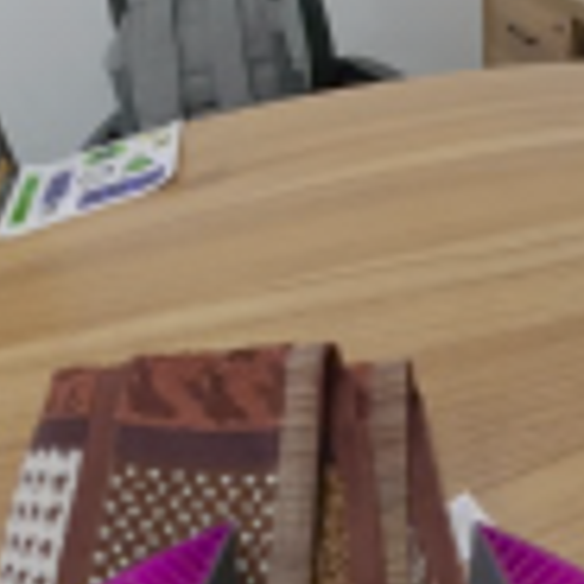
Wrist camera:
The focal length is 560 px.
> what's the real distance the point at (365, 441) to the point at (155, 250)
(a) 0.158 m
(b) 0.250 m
(b) 0.250 m
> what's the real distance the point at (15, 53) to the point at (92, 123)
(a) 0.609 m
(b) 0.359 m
(b) 0.359 m
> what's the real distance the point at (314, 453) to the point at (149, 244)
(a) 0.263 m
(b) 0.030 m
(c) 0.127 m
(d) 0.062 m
(a) 0.263 m
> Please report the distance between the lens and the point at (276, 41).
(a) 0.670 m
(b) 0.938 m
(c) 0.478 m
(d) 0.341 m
(b) 0.938 m
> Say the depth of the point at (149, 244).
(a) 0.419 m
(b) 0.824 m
(a) 0.419 m
